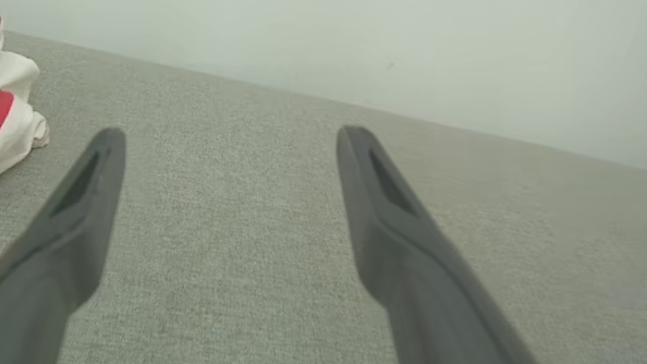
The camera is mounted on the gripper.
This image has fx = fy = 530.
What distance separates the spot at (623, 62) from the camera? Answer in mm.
The spot at (623, 62) sits about 732 millimeters away.
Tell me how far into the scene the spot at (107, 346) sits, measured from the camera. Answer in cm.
Roughly 21.9 centimeters.
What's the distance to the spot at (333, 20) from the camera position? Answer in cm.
It's about 62.8 centimeters away.
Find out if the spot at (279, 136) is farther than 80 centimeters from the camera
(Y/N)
N
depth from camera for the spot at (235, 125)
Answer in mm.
Its depth is about 391 millimeters.
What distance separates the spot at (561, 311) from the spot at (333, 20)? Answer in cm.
About 41.1 centimeters.
